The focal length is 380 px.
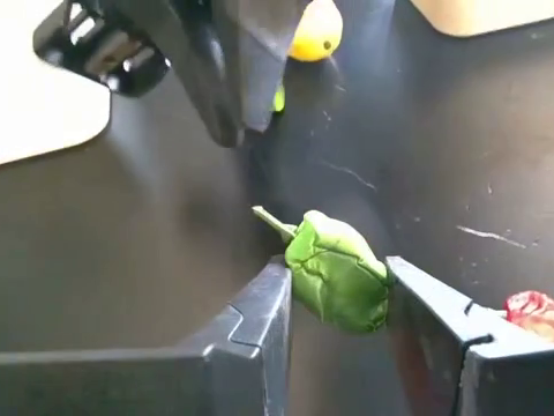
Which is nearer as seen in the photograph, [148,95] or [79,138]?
[79,138]

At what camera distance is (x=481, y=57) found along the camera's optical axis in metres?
0.287

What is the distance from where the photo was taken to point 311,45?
28.6 centimetres

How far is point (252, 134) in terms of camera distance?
272mm

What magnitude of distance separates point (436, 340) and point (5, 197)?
0.296 meters

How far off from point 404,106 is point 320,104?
0.204ft

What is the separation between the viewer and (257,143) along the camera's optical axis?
265 millimetres

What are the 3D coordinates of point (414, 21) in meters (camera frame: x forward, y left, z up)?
(0.329, -0.126, 0.170)

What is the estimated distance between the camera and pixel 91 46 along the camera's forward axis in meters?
0.188

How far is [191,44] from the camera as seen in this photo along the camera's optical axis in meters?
0.139

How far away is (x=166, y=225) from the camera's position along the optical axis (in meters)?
0.234

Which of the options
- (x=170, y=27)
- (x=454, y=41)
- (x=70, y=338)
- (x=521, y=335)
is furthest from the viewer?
(x=454, y=41)

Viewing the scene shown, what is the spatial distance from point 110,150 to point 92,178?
0.026 meters

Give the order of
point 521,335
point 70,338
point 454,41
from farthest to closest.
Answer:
point 454,41 → point 70,338 → point 521,335

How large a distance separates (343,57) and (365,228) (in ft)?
0.563

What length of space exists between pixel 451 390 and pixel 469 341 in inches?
0.42

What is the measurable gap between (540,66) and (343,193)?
198 mm

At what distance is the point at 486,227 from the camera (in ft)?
0.655

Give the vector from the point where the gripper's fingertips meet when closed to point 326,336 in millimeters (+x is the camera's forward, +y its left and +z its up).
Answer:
(72, -3, -44)

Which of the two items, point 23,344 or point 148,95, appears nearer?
point 23,344

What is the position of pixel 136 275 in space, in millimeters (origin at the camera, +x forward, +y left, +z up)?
(217, 78, -38)

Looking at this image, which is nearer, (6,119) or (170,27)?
(170,27)

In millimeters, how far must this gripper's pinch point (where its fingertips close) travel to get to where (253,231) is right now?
119

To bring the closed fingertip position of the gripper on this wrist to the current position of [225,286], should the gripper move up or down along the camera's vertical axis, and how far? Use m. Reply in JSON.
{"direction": "down", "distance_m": 0.023}

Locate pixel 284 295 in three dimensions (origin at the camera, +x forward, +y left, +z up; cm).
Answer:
(7.9, -0.2, -1.8)

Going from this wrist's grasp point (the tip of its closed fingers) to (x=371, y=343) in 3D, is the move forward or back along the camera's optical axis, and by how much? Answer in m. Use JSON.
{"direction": "forward", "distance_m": 0.067}

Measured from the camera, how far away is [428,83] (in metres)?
0.277
